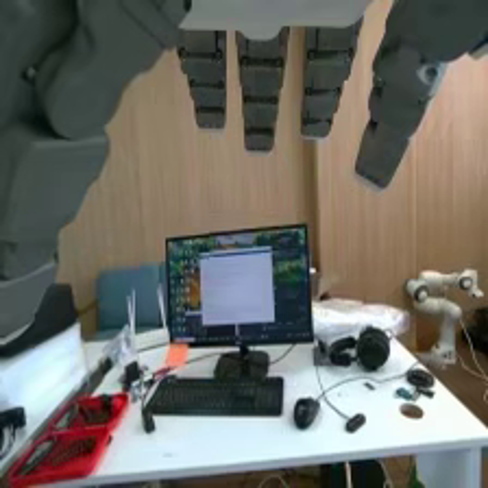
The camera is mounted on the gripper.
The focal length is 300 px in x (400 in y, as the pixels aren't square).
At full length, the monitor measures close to 529 mm.
